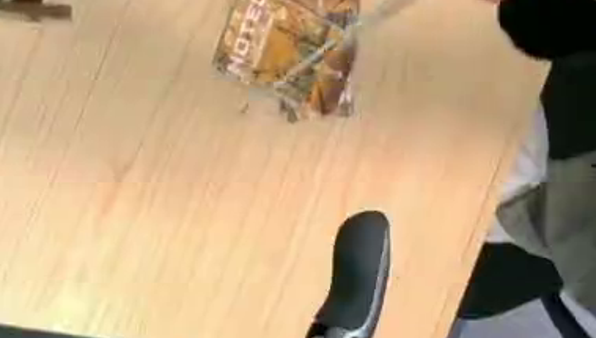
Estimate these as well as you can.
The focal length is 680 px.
### Depth-wise, which is further back, the point at (403, 230) or the point at (176, 324)?
a) the point at (403, 230)
b) the point at (176, 324)
a

### Which is nearer to the camera, would you say: the point at (285, 169) or the point at (43, 49)?
a) the point at (43, 49)
b) the point at (285, 169)
a

### Please identify which of the point at (353, 183) and the point at (29, 154) is nearest the camera.
a) the point at (353, 183)
b) the point at (29, 154)
b

